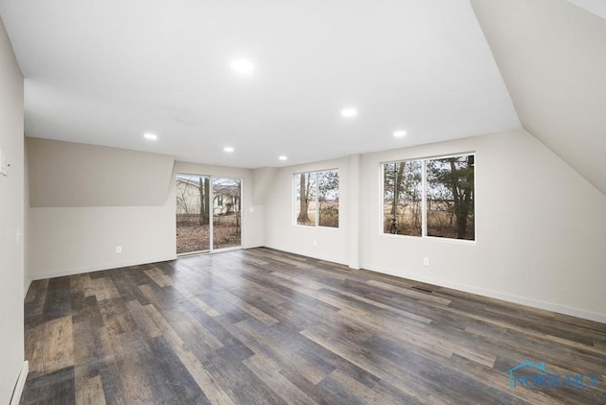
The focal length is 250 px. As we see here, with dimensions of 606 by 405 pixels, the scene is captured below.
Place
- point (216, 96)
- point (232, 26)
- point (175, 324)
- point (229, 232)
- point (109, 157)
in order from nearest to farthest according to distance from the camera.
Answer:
1. point (232, 26)
2. point (216, 96)
3. point (175, 324)
4. point (109, 157)
5. point (229, 232)

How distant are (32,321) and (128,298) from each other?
0.89 m

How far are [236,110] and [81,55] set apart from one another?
1.24 meters

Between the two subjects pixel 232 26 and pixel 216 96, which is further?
pixel 216 96

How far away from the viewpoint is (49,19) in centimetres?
134

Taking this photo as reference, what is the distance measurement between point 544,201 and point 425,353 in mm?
2495

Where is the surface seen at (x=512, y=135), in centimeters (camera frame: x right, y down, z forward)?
(278, -88, 328)

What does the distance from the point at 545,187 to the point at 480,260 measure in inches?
47.7

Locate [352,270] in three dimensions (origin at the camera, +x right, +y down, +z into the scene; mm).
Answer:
(966, 1321, 4847)

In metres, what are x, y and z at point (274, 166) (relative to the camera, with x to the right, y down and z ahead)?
(-0.76, -0.97, 6.67)

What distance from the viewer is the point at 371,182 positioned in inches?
189

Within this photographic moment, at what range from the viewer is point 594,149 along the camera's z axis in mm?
1925

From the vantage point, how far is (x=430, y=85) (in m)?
2.04

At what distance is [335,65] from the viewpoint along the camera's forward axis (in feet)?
5.73

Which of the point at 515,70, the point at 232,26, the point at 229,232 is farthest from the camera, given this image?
the point at 229,232

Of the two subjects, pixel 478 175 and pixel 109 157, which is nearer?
pixel 478 175

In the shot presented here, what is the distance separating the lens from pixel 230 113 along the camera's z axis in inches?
107

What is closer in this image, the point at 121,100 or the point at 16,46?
the point at 16,46

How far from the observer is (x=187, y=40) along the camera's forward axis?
1.48 meters

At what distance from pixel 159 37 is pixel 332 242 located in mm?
4767

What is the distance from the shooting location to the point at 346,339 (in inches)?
95.4

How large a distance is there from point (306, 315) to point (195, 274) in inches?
101

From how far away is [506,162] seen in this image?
10.9ft
